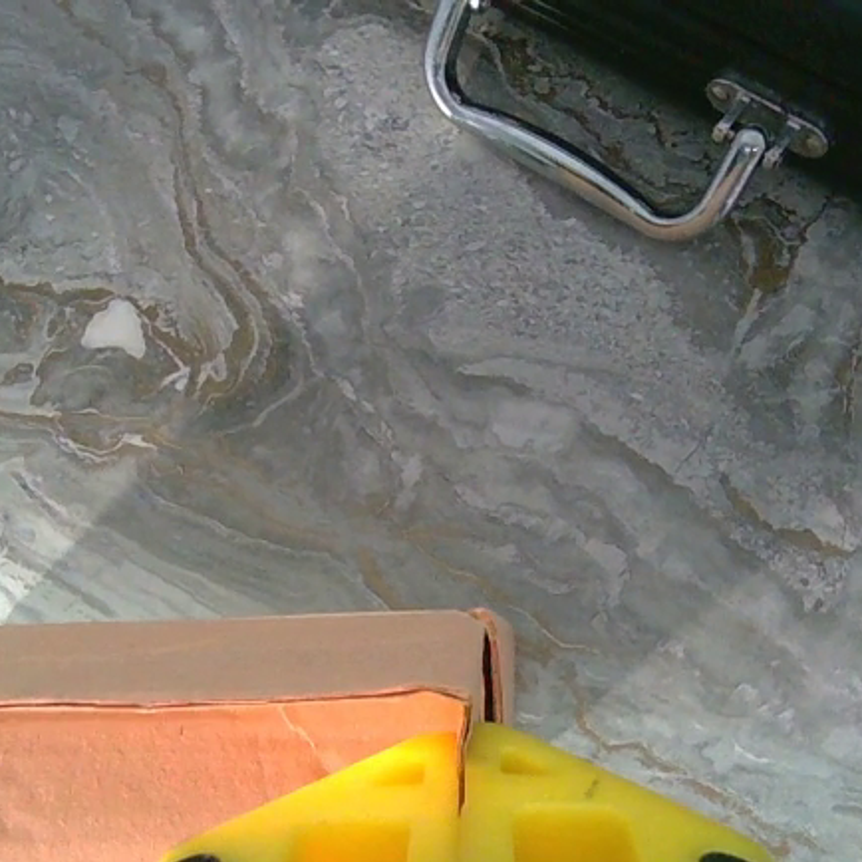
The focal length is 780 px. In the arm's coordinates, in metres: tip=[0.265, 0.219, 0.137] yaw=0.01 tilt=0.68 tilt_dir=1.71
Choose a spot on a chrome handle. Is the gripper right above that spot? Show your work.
Chrome handle: at (588, 171)
Where the gripper would land: (508, 709)
Offset right in the image ≈ 0.031 m
Offset up in the image ≈ 0.152 m
Image right, in the arm's axes = (cos(yaw), sin(yaw)) = (cos(0.01), sin(0.01)) = (1.000, 0.010)
Image up, in the arm's axes = (-sin(yaw), cos(yaw)) = (-0.010, 1.000)
Move = offset right * image right + offset up * image up = 0.031 * (1.000, 0.010) + 0.152 * (-0.010, 1.000) = (0.029, 0.152) m
Target = tip + move = (0.265, 0.219) + (0.029, 0.152) = (0.294, 0.371) m
Length of the move = sqrt(0.029^2 + 0.152^2) = 0.155 m
Lined up (within 0.02 m)? 0.155 >= 0.02, so no
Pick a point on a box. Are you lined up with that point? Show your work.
Box: at (112, 775)
Where the gripper would land: (508, 709)
Offset right in the image ≈ -0.052 m
Offset up in the image ≈ -0.001 m
Image right, in the arm's axes = (cos(yaw), sin(yaw)) = (cos(0.01), sin(0.01)) = (1.000, 0.010)
Image up, in the arm's axes = (-sin(yaw), cos(yaw)) = (-0.010, 1.000)
Move = offset right * image right + offset up * image up = -0.052 * (1.000, 0.010) + (-0.001) * (-0.010, 1.000) = (-0.052, -0.002) m
Target = tip + move = (0.265, 0.219) + (-0.052, -0.002) = (0.213, 0.217) m
Length of the move = sqrt((-0.052)^2 + (-0.002)^2) = 0.052 m
Lined up (within 0.02 m)? 0.052 >= 0.02, so no
